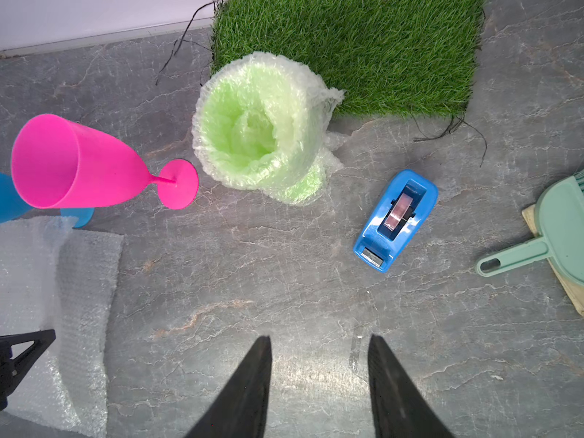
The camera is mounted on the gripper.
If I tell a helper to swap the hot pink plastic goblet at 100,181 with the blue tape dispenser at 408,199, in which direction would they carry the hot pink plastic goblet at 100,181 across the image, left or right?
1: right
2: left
1

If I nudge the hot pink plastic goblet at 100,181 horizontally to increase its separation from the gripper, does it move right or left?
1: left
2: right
1

